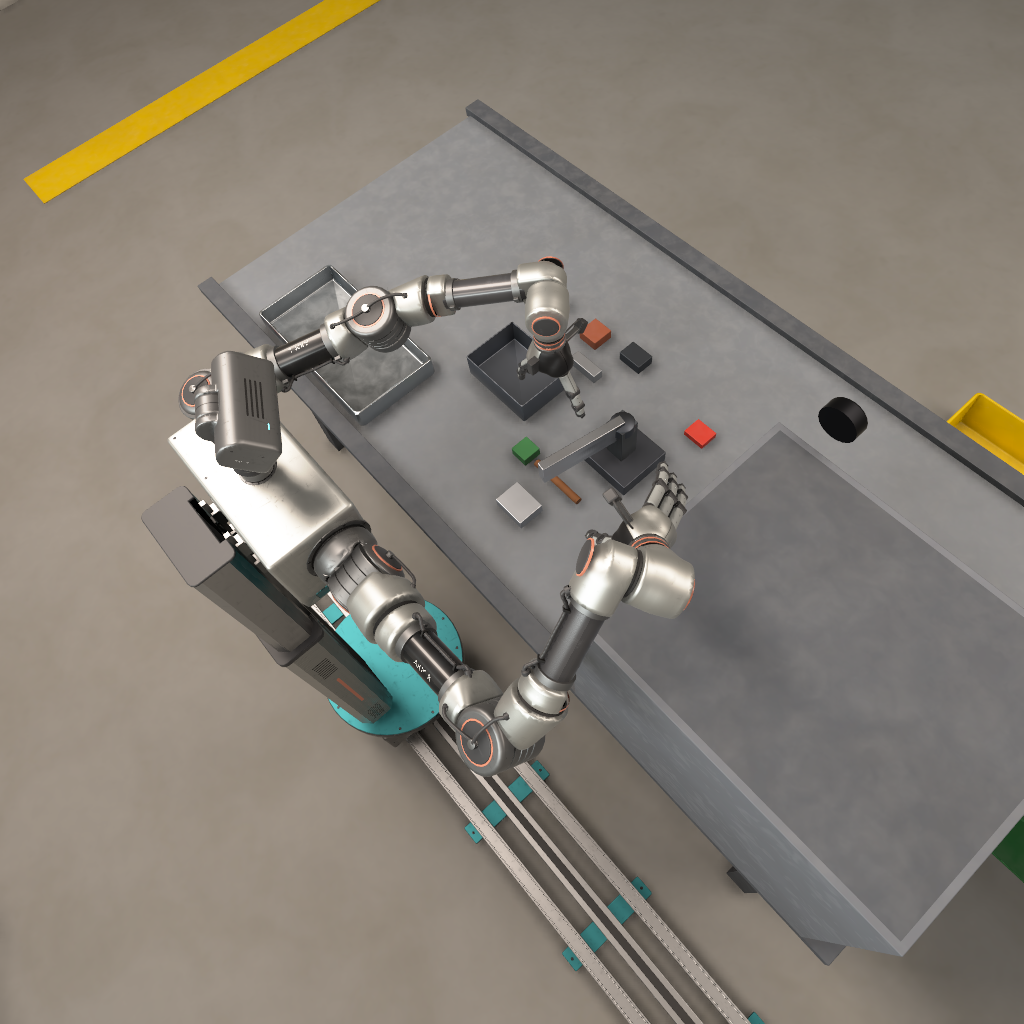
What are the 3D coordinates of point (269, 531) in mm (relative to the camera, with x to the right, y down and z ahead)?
(-405, 33, 1302)

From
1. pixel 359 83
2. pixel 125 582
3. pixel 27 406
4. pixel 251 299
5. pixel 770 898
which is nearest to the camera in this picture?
pixel 770 898

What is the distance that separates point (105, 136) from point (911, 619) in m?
4.46

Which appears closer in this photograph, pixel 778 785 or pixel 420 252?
pixel 778 785

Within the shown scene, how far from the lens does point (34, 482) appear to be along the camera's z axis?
310.5cm

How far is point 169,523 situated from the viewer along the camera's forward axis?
1.36 m

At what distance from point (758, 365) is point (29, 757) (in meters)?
2.62

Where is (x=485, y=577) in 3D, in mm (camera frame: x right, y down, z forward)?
(-61, 150, 1787)

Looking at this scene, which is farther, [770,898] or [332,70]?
[332,70]

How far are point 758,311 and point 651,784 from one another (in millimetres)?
1411

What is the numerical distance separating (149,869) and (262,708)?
0.57 meters

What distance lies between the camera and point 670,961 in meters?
2.16

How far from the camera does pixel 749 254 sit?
127.79 inches

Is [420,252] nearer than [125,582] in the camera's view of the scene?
Yes

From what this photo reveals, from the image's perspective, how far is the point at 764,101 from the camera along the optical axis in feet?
11.95

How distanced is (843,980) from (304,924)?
1.52m

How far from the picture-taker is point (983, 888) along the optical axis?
216.4cm

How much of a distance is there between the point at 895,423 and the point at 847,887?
48.62 inches

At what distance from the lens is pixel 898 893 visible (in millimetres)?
971

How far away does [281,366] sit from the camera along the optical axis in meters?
1.49

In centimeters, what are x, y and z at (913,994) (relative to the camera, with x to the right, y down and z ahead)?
(106.8, 128.3, 207.4)

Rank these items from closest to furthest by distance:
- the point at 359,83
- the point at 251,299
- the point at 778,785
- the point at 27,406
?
1. the point at 778,785
2. the point at 251,299
3. the point at 27,406
4. the point at 359,83

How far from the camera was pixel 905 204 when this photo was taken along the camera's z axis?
3279mm
